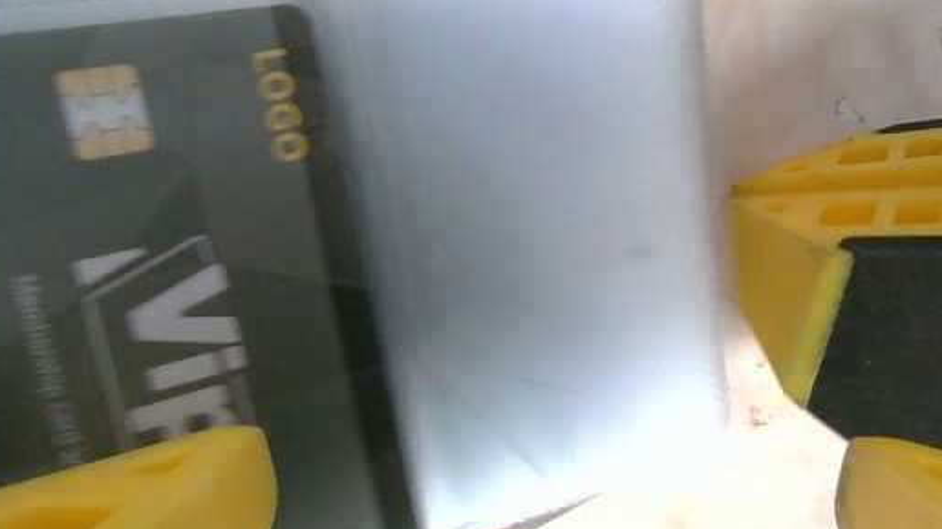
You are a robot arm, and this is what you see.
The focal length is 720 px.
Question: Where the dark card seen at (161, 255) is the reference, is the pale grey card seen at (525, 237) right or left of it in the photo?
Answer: right

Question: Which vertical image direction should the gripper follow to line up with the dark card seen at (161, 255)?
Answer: up

